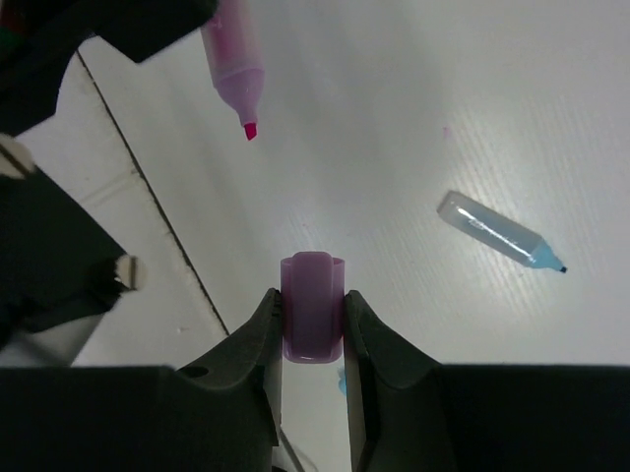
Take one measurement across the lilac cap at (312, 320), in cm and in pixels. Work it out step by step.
Actual span ≈ 4.0 cm
Opposite edges: (312, 252), (312, 363)
Span in the image = 363 - 252 = 111 px
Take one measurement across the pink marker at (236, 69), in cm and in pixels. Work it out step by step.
Actual span ≈ 2.0 cm
Opposite edges: (212, 76), (261, 64)
Span in the image = sqrt((261 - 212)^2 + (76 - 64)^2) = 50 px
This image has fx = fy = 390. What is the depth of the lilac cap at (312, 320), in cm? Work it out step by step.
Distance = focal length * actual span / span in the image = 390 * 4.0 / 111 = 14.1 cm
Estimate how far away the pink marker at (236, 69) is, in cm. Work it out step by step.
Distance = focal length * actual span / span in the image = 390 * 2.0 / 50 = 15.6 cm
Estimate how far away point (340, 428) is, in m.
0.39
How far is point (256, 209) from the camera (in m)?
0.34
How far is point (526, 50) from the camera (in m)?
0.26
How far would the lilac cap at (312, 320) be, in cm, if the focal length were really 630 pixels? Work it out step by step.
Distance = focal length * actual span / span in the image = 630 * 4.0 / 111 = 22.7 cm
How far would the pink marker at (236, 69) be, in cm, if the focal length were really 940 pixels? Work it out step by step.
Distance = focal length * actual span / span in the image = 940 * 2.0 / 50 = 37.6 cm
